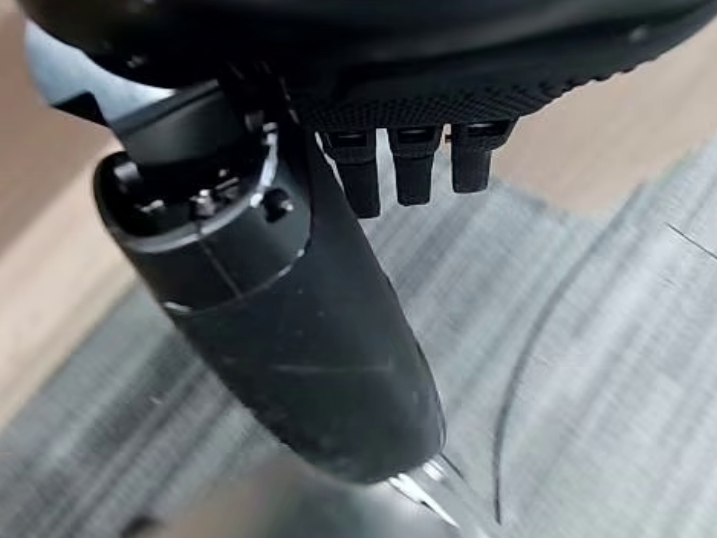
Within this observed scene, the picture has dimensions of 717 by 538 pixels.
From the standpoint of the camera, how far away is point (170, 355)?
0.583 meters

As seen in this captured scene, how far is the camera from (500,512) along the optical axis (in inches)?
21.35

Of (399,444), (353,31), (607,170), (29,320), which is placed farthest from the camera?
(29,320)

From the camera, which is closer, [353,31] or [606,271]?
[353,31]

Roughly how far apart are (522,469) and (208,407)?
379 millimetres

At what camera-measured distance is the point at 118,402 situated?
0.575 metres

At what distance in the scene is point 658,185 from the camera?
0.605 metres

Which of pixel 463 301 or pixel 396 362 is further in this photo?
pixel 463 301

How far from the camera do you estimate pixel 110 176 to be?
71mm

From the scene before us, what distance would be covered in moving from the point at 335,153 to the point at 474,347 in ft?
1.645

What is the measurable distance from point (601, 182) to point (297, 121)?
479 mm

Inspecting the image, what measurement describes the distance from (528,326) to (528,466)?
0.163 metres

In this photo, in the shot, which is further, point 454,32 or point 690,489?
point 690,489

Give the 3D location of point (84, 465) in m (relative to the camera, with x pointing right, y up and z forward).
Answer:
(-0.325, -0.233, 0.565)

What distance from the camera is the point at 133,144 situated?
0.211 feet

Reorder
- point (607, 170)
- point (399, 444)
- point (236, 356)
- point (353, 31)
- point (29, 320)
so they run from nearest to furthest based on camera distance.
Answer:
point (353, 31) < point (236, 356) < point (399, 444) < point (607, 170) < point (29, 320)

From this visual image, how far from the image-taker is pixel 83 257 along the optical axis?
1.777 ft

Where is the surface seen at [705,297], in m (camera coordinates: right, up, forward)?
(0.437, -0.035, 0.579)

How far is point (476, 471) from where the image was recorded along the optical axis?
550mm

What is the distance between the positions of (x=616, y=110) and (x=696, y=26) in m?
0.367

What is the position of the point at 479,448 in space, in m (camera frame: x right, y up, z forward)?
(0.143, -0.211, 0.554)

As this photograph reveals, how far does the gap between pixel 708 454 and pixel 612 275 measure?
230 mm

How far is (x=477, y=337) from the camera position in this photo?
0.576 m
